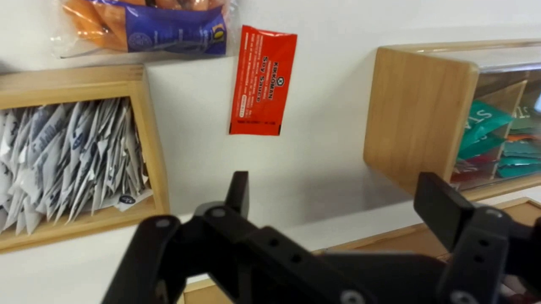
Between the spot at (100, 70) and the spot at (504, 140), the more distant from the lens is the spot at (504, 140).
Of the spot at (97, 212) and the spot at (512, 174), the camera is farther from the spot at (512, 174).
Seen from the camera, the spot at (205, 69) lies at a depth of 23.4 centimeters.
The distance from the camera to the spot at (357, 147) is 31.2 centimeters.
Going straight from the spot at (512, 174) to the spot at (504, 140) covers 3.6 centimeters.
The camera is separated from the spot at (464, 12) by 29.0 centimeters.
A straight line from the spot at (97, 212) to the spot at (464, 12) would be 34.6 centimeters long.
